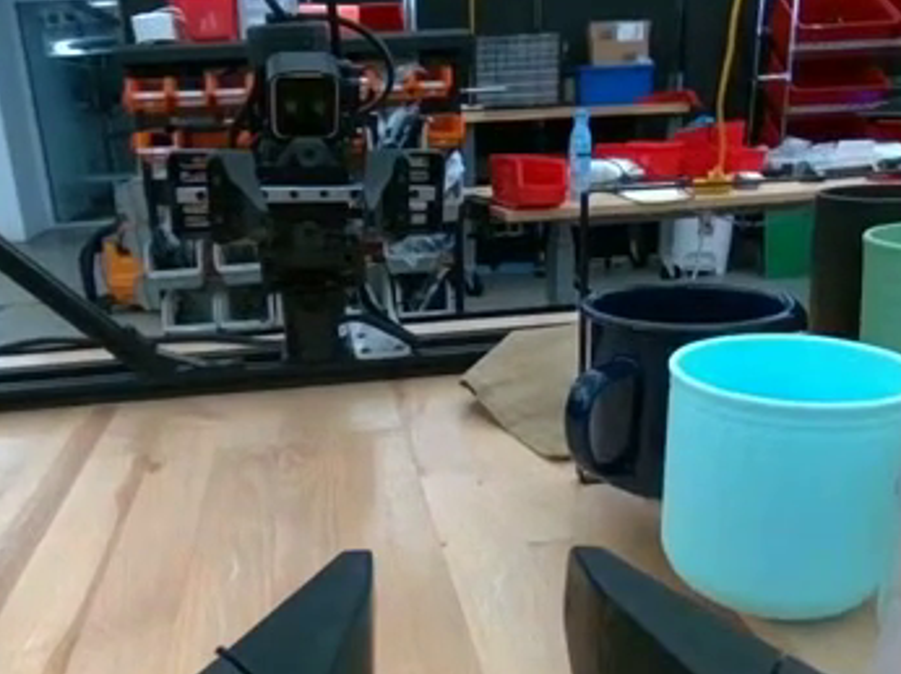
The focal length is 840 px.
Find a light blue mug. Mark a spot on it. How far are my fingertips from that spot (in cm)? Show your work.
Where the fingertips would meet: pixel (468, 582), depth ≈ 10.9 cm
Light blue mug: pixel (803, 547), depth ≈ 29.0 cm
Ahead = object depth - fingertip depth = 29.0 - 10.9 = 18.1 cm
Right of the fingertips ≈ 13.4 cm
Down from the fingertips ≈ 1.9 cm
Distance = √(ahead² + right² + down²) = √(18.1² + 13.4² + 1.9²) = 22.6 cm
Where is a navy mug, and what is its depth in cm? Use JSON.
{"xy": [618, 407], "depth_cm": 40.0}
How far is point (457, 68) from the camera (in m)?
2.21
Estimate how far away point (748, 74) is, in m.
3.93
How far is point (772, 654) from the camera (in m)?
0.07
